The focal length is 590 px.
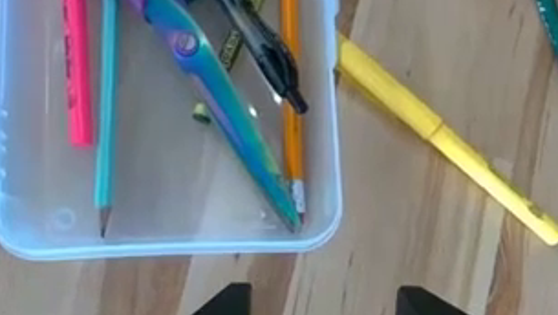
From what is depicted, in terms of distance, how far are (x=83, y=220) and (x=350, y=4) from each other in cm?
15.6

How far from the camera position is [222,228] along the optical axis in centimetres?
25.6

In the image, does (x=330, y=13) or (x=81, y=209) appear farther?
(x=330, y=13)

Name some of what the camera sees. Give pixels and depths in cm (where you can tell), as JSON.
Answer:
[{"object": "scissors", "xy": [171, 26], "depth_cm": 25.6}, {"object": "orange pencil", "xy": [293, 43], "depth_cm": 27.5}, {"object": "clear supply box", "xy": [158, 209]}, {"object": "yellow highlighter", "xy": [450, 145], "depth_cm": 26.3}, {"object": "pink pen", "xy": [72, 8], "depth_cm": 26.2}]

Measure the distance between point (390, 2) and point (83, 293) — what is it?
192 mm

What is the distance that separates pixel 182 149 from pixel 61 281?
0.249ft

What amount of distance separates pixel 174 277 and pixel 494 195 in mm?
145

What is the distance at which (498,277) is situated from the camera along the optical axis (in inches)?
10.25

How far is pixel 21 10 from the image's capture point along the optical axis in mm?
269

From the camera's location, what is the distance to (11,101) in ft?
0.840

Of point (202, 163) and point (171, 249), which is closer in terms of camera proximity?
point (171, 249)

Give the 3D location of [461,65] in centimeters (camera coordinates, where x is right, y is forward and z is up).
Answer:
(8.6, 28.3, 4.3)

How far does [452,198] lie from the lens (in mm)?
267

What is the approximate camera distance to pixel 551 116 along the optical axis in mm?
280

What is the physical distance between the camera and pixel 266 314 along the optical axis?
0.249m

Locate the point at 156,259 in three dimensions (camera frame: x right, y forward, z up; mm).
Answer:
(-53, 251, -44)

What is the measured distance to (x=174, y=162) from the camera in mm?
261
